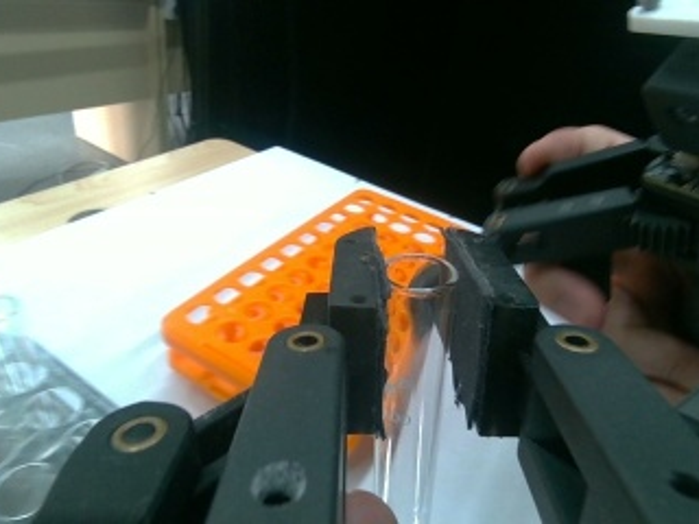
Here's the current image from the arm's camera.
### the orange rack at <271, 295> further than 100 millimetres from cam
yep

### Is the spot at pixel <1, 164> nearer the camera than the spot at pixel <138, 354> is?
nope

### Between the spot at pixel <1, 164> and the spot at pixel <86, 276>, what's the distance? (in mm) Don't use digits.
one thousand eight hundred eighty-three millimetres

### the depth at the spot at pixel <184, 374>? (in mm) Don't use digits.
two hundred eighty-one millimetres

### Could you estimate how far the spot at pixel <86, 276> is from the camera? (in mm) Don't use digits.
three hundred fifty-nine millimetres

